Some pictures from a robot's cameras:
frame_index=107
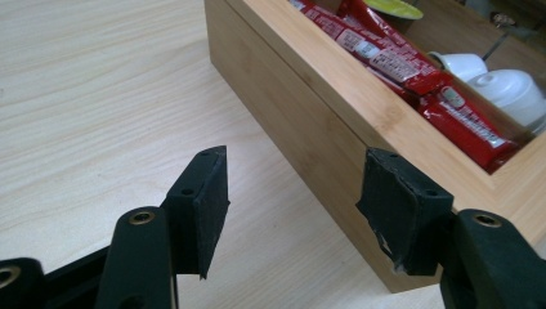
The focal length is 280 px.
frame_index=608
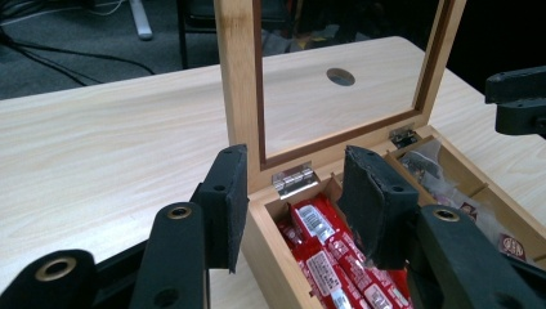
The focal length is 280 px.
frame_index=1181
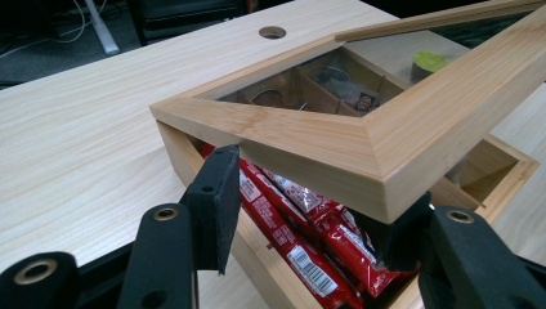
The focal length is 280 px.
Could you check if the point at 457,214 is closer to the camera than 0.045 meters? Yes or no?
no
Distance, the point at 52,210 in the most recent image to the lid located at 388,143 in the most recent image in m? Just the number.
0.310
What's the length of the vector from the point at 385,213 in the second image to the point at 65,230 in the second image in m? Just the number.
0.273
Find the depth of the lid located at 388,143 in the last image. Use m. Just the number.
0.074
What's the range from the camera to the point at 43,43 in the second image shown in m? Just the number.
1.344
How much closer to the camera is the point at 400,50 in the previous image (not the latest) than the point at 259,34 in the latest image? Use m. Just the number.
0.248
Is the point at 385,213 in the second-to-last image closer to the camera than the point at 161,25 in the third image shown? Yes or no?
yes
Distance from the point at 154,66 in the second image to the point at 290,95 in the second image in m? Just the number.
1.376
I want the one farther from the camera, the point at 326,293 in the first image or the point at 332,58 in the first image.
point at 326,293 in the first image
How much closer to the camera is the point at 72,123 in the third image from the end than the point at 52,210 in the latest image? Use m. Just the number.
0.056
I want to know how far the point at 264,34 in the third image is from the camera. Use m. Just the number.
0.517
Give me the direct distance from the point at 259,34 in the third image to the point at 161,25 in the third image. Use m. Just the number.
0.700
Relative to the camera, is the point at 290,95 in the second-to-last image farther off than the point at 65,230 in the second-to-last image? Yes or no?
no
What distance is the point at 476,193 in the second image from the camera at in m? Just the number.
0.271
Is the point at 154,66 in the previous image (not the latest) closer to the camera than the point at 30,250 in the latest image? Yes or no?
no
